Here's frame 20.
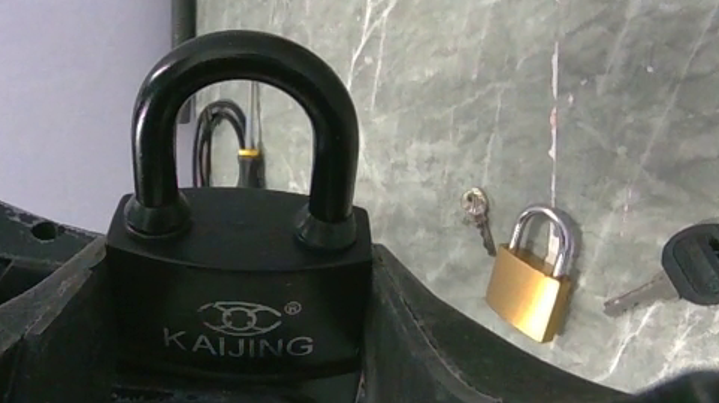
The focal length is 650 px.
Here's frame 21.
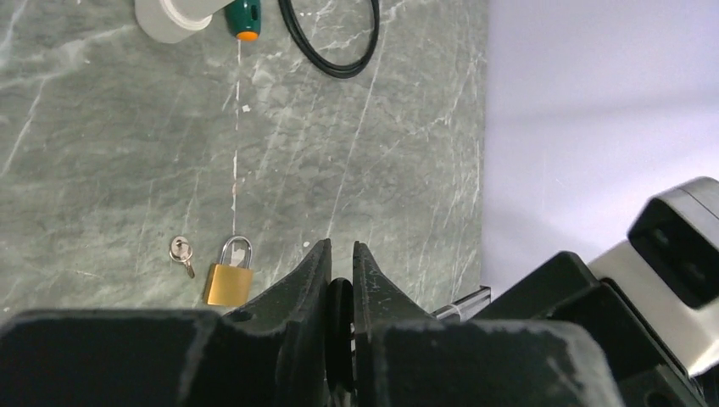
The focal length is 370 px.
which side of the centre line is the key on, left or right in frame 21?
left
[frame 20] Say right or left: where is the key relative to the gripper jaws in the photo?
right
